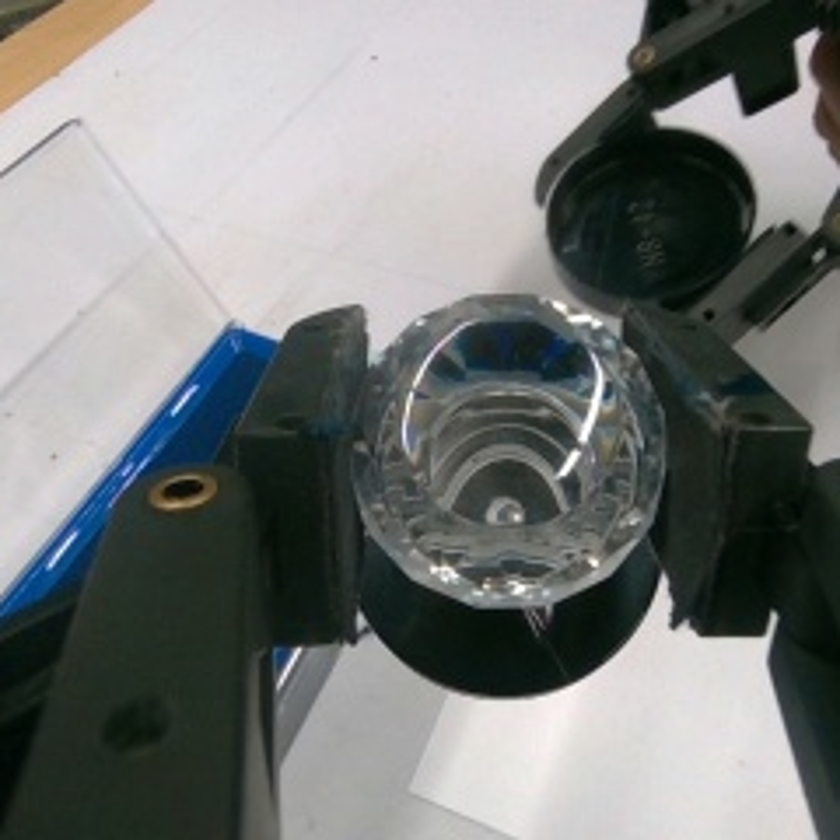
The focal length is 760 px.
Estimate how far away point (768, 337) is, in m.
0.288
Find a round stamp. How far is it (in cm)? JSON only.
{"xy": [509, 446], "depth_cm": 9.8}
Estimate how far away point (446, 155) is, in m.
0.365
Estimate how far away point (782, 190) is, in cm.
34.0
